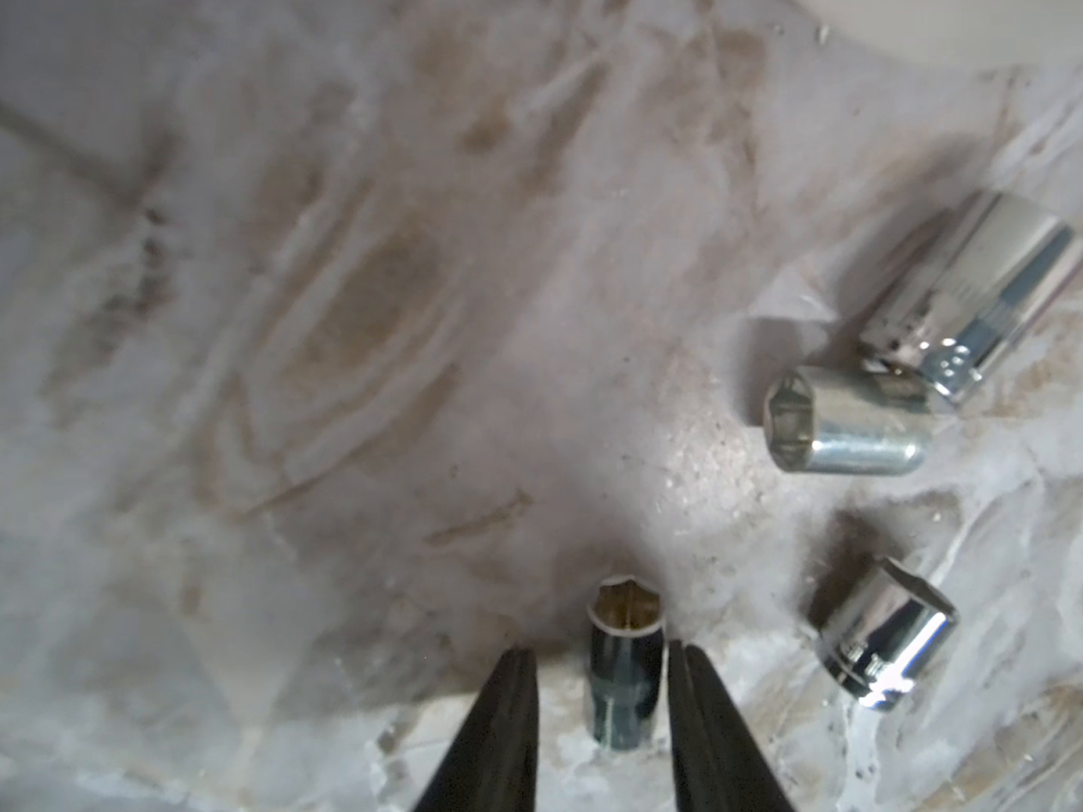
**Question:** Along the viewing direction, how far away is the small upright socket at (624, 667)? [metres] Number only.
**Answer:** 0.088

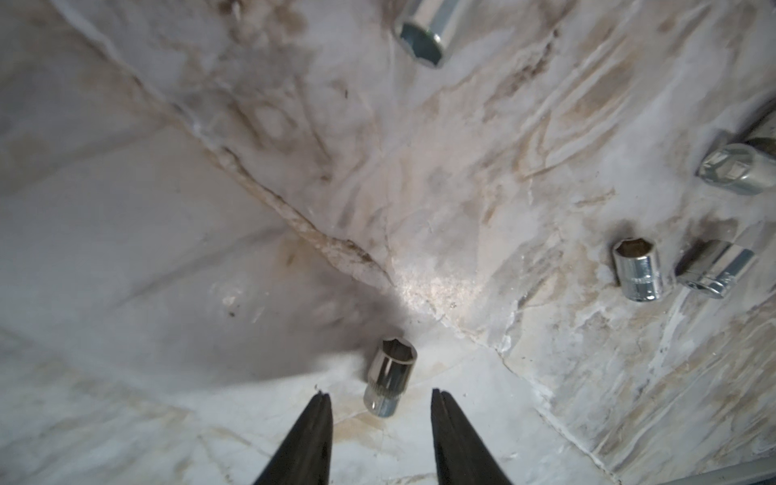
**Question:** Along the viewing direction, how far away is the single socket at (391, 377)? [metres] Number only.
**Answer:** 0.098

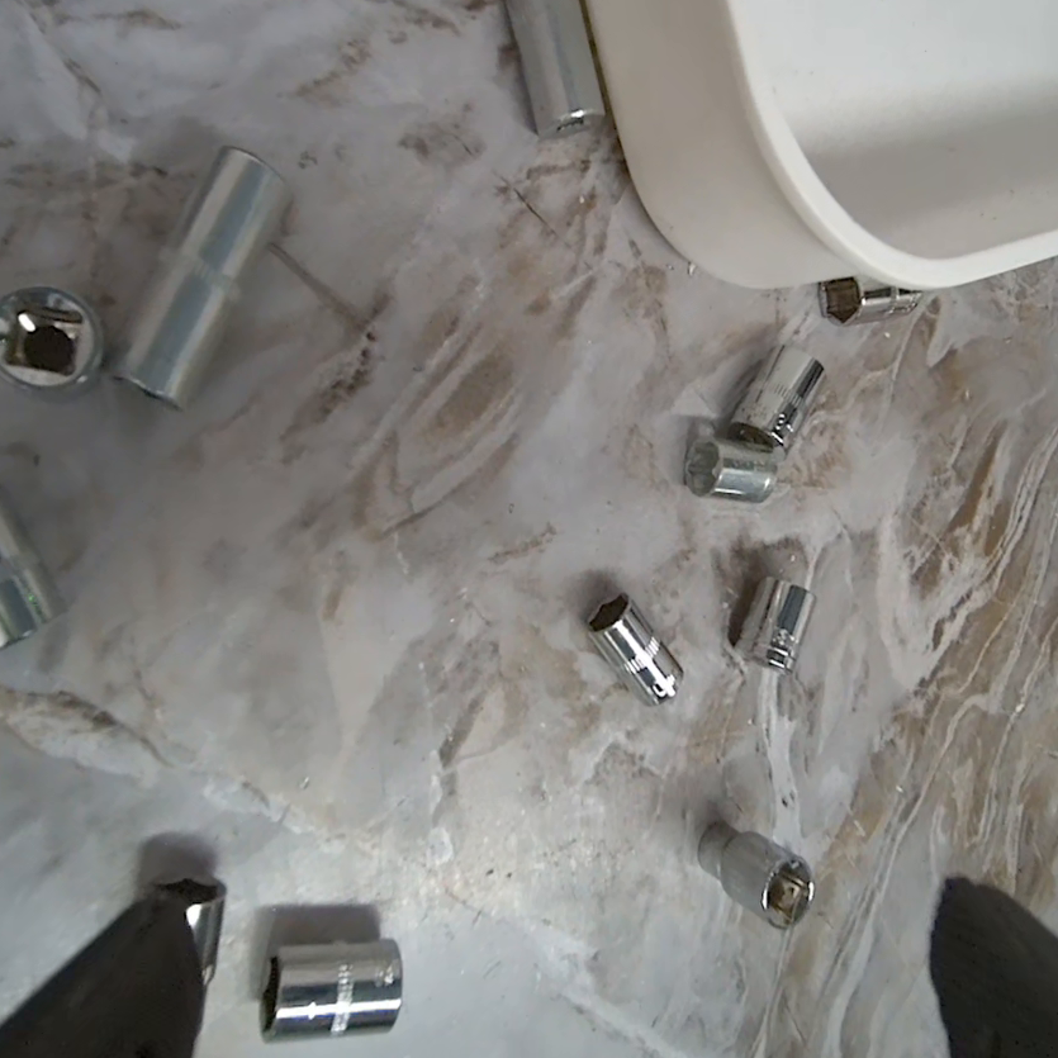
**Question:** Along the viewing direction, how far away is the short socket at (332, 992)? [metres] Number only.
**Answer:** 0.170

